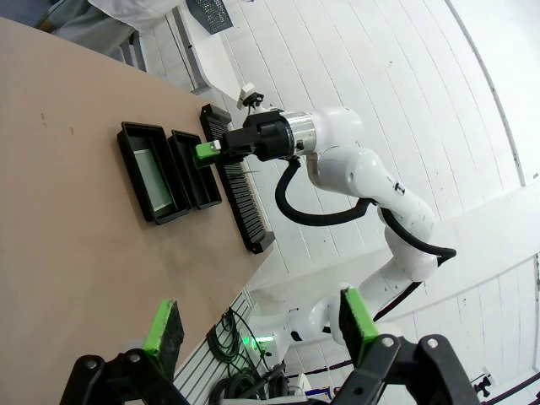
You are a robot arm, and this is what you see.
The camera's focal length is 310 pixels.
Could you check which is nearer to the camera, the worktop located at (59, 219) or the spot at (299, 288)?
worktop located at (59, 219)

How far does the spot at (503, 212) lie from the point of view of this shot in feet? Number only.
5.4

What's the depth of the spot at (510, 317) in this frame in feet? Number only.
5.5

